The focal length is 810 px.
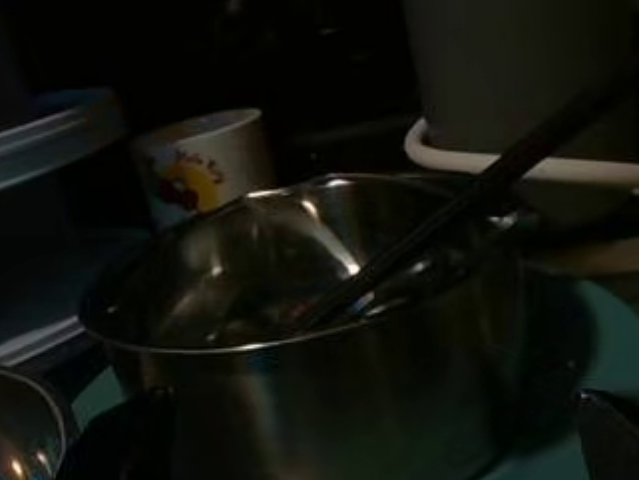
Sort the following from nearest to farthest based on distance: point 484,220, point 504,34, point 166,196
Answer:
point 484,220, point 504,34, point 166,196

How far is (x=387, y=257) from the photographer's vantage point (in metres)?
0.281

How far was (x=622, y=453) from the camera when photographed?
92 millimetres

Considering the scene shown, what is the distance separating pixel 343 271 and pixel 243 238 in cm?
4.3

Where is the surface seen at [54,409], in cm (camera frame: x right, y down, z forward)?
(-6.2, 4.0, 18.6)

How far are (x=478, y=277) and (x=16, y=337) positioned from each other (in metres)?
0.273

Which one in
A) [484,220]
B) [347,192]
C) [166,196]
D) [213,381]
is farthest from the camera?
[166,196]

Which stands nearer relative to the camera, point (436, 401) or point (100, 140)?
point (436, 401)

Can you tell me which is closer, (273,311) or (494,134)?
(273,311)

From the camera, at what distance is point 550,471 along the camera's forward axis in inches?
8.79

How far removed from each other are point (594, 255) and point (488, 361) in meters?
0.230

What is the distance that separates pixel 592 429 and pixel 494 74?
1.077ft

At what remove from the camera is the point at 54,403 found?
0.187m

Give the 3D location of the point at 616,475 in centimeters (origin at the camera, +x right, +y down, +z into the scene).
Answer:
(3.5, 2.8, 9.3)

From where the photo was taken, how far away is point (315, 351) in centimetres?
20.6

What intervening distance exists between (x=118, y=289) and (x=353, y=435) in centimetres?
11.2

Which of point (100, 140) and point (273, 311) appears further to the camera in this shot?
point (100, 140)

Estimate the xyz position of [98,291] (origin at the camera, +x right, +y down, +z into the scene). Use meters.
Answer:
(-0.077, 0.018, 0.276)

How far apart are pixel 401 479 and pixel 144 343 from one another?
10.1cm

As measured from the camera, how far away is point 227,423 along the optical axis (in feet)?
0.711

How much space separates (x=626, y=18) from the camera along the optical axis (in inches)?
16.21

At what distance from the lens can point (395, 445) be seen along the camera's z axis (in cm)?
22.1

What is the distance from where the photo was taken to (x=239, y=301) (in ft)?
1.038
